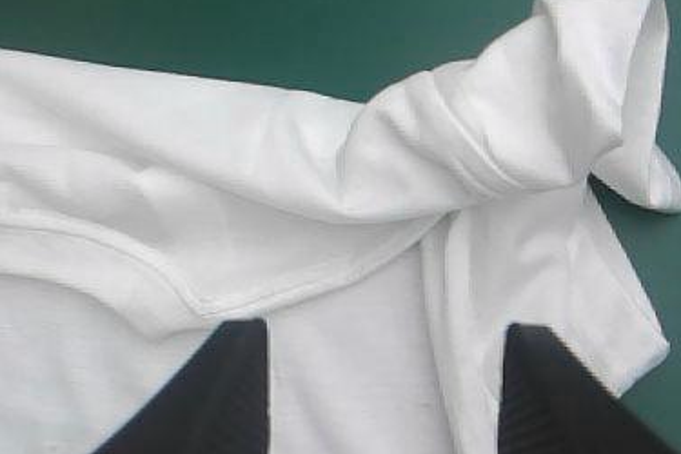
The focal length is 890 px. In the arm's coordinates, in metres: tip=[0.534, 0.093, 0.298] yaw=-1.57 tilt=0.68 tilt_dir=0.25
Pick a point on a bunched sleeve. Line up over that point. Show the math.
Bunched sleeve: pixel (558, 104)
Going straight down, the gripper lands at: (487, 409)
Offset right in the image ≈ 0.027 m
Offset up in the image ≈ 0.088 m
Image right, in the arm's axes = (cos(yaw), sin(yaw)) = (cos(-1.57), sin(-1.57)) = (0.001, -1.000)
Image up, in the arm's axes = (-sin(yaw), cos(yaw)) = (1.000, 0.001)
Move = offset right · image right + offset up · image up = 0.027 · (0.001, -1.000) + 0.088 · (1.000, 0.001) = (0.088, -0.027) m
Goal = tip + move = (0.534, 0.093) + (0.088, -0.027) = (0.622, 0.066) m
Distance to move = √(0.088² + (-0.027)²) = 0.092 m
Lined up already (within 0.02 m)? 0.092 ≥ 0.02, so no
